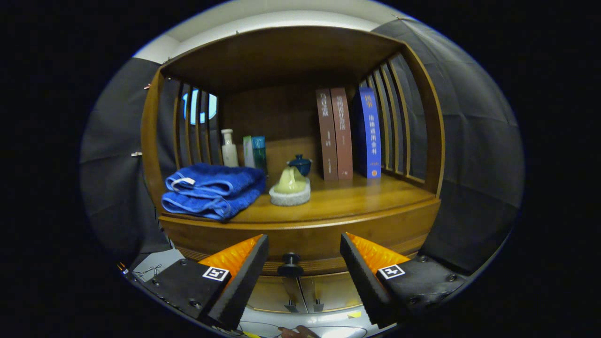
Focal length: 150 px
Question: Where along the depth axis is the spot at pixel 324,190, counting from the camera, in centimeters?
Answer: 31.2 cm.

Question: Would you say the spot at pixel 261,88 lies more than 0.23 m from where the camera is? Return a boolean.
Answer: True

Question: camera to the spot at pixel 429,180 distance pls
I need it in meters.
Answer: 0.219 m.

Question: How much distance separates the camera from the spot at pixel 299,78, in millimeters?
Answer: 413 mm.

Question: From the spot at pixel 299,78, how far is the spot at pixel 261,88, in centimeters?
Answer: 15.2 cm.

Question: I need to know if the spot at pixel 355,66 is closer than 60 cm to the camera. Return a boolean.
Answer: True

